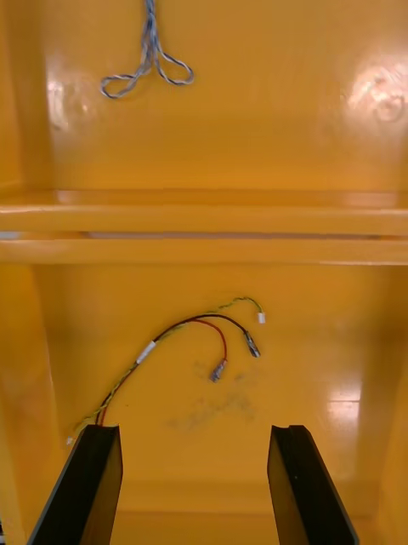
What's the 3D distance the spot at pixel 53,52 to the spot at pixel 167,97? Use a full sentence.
distance from the spot at pixel 53,52 to the spot at pixel 167,97 is roughly 79 millimeters
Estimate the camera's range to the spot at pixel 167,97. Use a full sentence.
Along the camera's viewing axis, the spot at pixel 167,97 is 221 millimeters out.
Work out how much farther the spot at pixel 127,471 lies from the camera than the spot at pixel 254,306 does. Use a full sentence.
Seen from the camera, the spot at pixel 127,471 lies further off than the spot at pixel 254,306 by about 50 millimeters.
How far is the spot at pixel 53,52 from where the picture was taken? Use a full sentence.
The distance from the camera to the spot at pixel 53,52 is 215 millimeters.
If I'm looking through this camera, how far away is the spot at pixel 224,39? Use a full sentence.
The image puts the spot at pixel 224,39 at a depth of 210 millimeters.
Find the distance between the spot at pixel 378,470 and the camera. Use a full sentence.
The range from the camera to the spot at pixel 378,470 is 307 millimeters.
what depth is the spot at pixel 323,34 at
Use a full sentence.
From where the picture was taken, the spot at pixel 323,34 is about 209 millimeters away.
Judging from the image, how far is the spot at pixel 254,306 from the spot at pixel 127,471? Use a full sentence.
The vector from the spot at pixel 254,306 to the spot at pixel 127,471 has a length of 201 millimeters.
